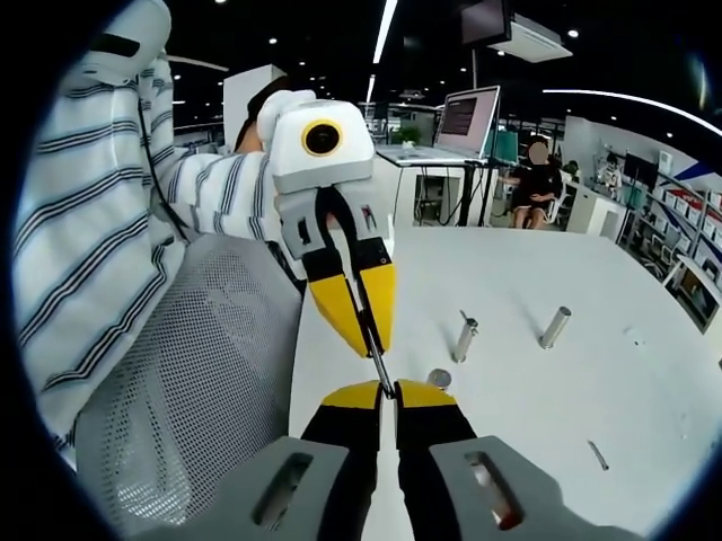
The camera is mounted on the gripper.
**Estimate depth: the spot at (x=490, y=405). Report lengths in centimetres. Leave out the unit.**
20.9

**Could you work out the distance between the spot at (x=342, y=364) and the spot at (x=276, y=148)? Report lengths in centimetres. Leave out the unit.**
22.8

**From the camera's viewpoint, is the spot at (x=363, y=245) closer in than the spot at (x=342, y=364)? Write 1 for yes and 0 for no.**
1

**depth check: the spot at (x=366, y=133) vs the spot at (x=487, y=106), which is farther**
spot at (x=487, y=106)

